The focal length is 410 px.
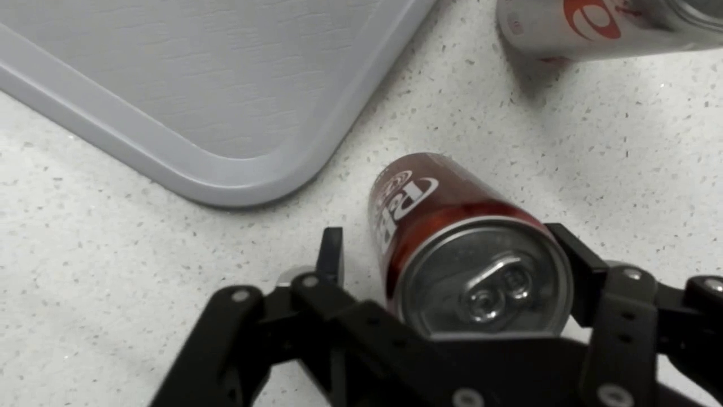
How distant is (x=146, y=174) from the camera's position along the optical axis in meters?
0.194

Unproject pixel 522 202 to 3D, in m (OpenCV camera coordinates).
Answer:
(0.085, 0.002, 0.225)

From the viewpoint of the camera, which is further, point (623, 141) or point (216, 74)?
point (623, 141)

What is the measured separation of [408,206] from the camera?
153mm

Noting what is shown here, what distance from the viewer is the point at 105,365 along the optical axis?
0.238 metres

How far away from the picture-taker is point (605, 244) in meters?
0.235

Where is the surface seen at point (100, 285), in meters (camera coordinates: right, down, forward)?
(-0.144, 0.047, 0.225)

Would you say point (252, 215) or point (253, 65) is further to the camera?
point (252, 215)

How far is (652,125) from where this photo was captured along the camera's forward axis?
0.217 m

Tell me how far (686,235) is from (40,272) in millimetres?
358

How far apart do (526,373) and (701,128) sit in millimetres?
211

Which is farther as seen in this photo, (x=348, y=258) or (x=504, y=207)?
(x=348, y=258)

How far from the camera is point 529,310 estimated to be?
0.448ft

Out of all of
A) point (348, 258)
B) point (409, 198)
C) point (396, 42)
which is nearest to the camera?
point (409, 198)

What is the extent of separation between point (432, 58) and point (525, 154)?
0.071 metres

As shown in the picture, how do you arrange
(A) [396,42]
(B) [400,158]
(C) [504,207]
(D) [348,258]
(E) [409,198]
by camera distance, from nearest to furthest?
(C) [504,207]
(E) [409,198]
(A) [396,42]
(B) [400,158]
(D) [348,258]

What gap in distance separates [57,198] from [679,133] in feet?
1.069

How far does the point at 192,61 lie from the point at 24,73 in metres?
0.070

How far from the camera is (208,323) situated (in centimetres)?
9.8

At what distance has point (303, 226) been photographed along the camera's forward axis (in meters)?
0.222

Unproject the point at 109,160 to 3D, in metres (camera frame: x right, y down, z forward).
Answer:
(-0.128, -0.019, 0.207)

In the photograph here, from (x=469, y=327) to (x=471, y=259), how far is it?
0.077ft

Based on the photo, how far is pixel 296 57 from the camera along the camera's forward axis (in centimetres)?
19.6
